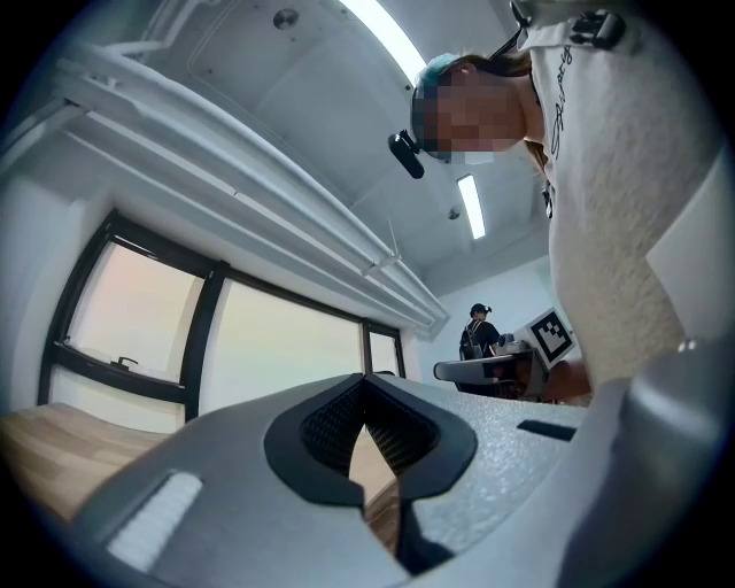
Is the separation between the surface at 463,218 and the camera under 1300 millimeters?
No
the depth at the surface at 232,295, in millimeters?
Approximately 1112 millimeters
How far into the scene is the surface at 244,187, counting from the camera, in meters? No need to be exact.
Approximately 0.79 meters
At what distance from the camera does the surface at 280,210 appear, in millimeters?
Approximately 982 millimeters
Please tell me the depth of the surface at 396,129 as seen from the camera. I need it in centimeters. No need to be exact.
Approximately 155 centimeters
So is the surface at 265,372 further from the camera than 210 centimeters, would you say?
No
